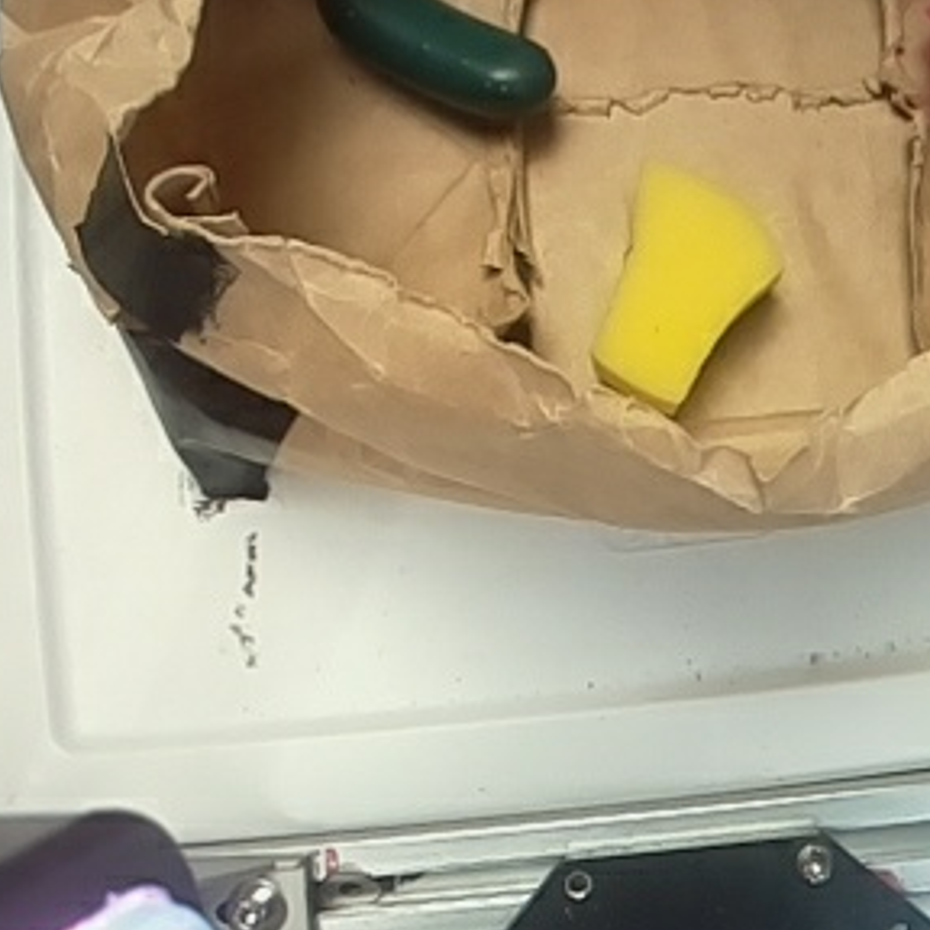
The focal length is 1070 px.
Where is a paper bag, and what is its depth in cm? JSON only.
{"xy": [563, 444], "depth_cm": 16.7}
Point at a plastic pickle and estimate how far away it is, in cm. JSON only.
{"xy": [434, 40], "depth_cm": 27.3}
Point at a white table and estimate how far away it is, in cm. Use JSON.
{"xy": [657, 653], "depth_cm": 28.3}
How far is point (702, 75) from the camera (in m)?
0.293
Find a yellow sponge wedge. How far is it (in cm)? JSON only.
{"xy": [682, 289], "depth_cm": 26.0}
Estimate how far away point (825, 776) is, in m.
0.279
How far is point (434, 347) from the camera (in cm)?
16.2
